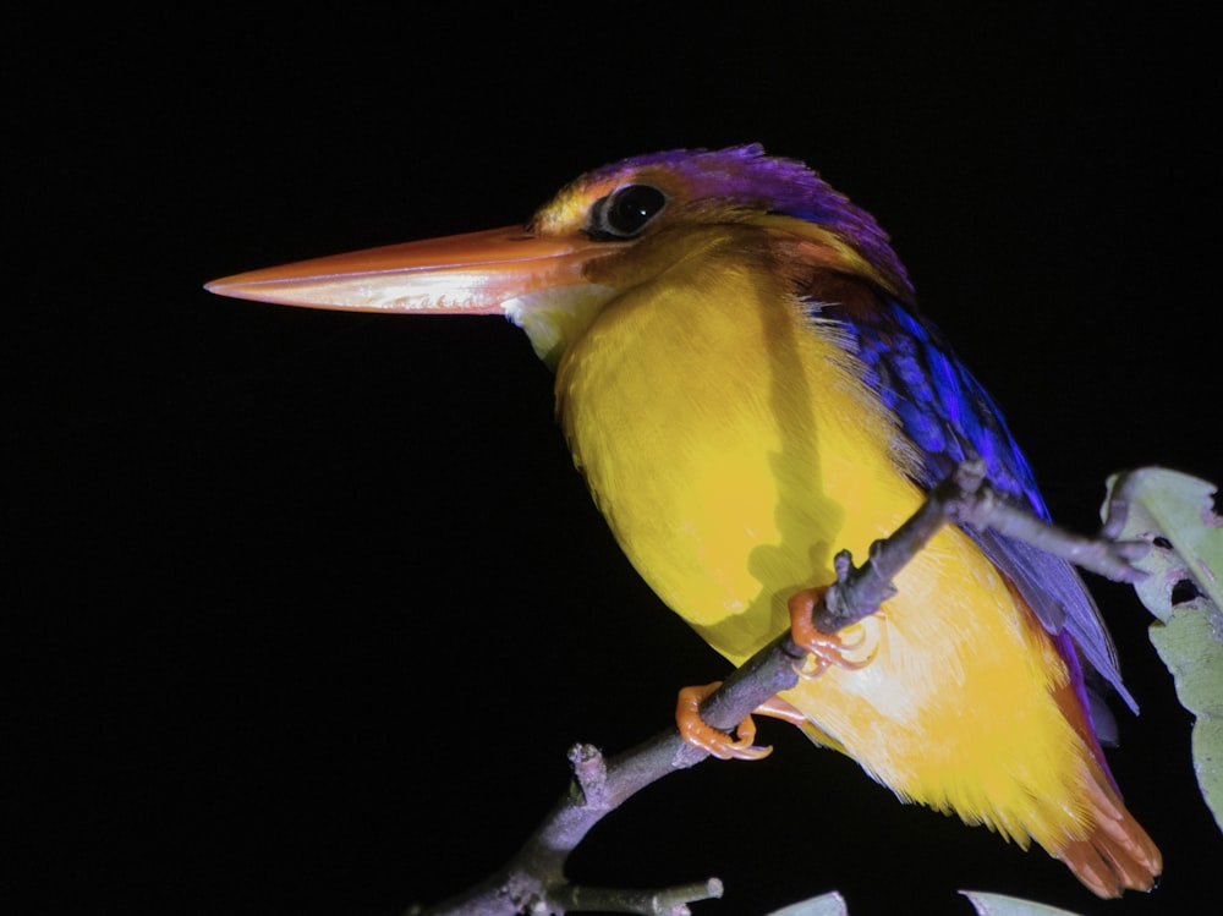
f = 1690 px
Does a 5 cm opening suffice to grasp the bird across its width?
yes
